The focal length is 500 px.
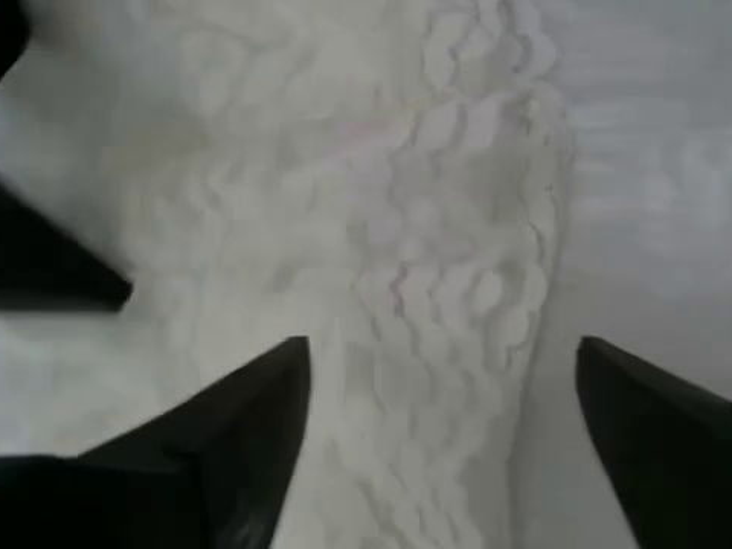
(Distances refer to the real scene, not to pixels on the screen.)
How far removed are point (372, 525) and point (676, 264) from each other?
127 millimetres

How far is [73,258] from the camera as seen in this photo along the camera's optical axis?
0.535 feet

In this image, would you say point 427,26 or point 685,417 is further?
point 427,26

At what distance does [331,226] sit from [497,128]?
0.204ft

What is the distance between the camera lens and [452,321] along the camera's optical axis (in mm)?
157

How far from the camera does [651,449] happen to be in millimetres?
75

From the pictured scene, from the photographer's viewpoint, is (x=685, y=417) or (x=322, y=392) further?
(x=322, y=392)

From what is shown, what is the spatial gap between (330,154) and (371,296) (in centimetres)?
5.0

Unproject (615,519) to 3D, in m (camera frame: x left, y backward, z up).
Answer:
(-0.073, -0.138, -0.071)

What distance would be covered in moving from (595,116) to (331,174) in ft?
0.276

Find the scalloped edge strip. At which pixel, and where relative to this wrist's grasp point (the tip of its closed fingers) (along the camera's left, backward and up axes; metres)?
(471,260), offset (-0.016, -0.045, 0.024)

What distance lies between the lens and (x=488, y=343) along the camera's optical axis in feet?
0.502

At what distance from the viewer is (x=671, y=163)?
0.426 ft

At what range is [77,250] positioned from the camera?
0.163m

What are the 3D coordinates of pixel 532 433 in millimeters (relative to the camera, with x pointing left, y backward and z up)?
(-51, -148, -49)

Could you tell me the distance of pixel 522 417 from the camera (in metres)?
0.149

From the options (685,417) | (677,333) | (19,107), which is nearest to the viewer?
(685,417)

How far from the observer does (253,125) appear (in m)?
0.183
